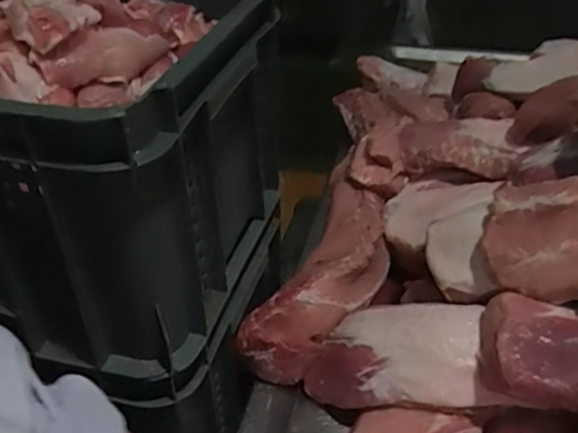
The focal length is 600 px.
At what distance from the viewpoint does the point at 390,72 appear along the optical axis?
131.2 centimetres

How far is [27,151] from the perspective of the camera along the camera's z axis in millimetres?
399

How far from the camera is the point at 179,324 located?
528 mm

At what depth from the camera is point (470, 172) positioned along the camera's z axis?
0.860 meters

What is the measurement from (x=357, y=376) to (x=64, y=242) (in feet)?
1.114

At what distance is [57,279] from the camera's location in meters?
0.481

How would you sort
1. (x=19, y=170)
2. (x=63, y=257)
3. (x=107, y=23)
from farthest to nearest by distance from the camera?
(x=107, y=23) → (x=63, y=257) → (x=19, y=170)

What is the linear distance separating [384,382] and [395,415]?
1.39 inches

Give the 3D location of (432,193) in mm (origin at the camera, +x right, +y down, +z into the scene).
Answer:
(211, -34, 879)

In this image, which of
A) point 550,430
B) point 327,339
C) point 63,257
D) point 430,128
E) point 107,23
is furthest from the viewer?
point 430,128

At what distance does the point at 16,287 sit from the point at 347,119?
0.758 meters

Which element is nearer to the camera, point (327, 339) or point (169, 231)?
point (169, 231)

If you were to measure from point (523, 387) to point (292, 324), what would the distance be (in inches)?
9.77

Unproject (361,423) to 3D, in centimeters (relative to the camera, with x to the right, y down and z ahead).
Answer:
(7.7, 21.7, 62.8)

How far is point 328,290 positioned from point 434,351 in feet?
0.550

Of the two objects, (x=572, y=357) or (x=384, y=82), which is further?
(x=384, y=82)

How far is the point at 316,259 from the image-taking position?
2.630ft

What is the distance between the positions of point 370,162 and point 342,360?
364mm

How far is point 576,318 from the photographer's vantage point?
56.9 cm

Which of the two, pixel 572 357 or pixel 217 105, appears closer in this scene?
pixel 217 105

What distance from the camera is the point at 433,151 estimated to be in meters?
0.883

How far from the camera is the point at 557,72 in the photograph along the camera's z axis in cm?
89.9

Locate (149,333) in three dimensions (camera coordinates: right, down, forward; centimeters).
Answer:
(-11.8, 9.9, 50.8)
